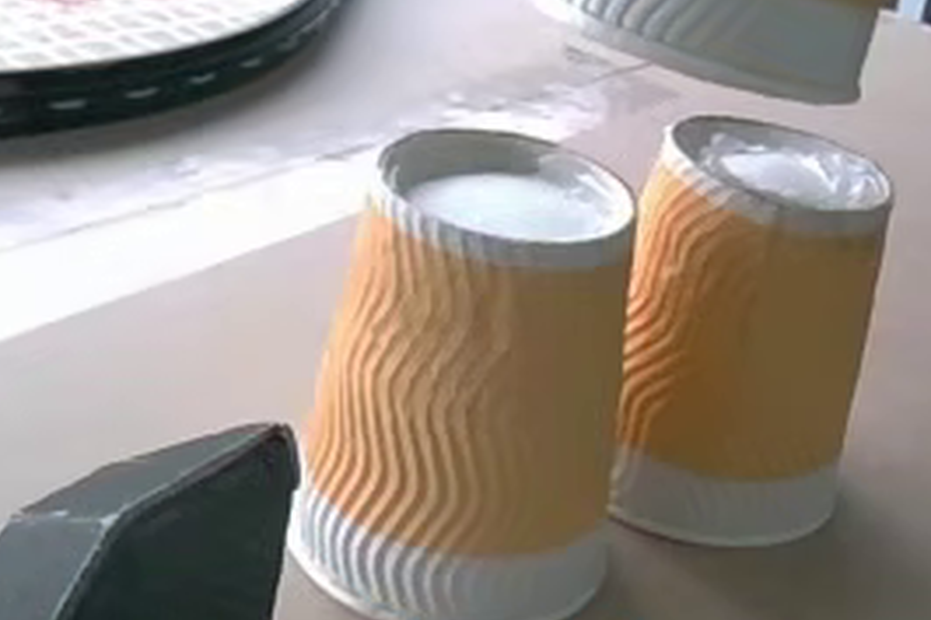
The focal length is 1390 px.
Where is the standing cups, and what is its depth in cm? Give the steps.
Position in the image: (460, 383)
Edges: (321, 371), (618, 396)
Span in pixels = sqrt((618 - 321)^2 + (396 - 371)^2) = 298 px
Physical span: about 5.9 cm
Depth = focal length * physical span / span in pixels = 1390 * 5.9 / 298 = 27.5 cm
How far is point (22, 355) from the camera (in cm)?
32.1
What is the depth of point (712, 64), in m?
0.312
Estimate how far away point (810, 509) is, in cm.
33.2
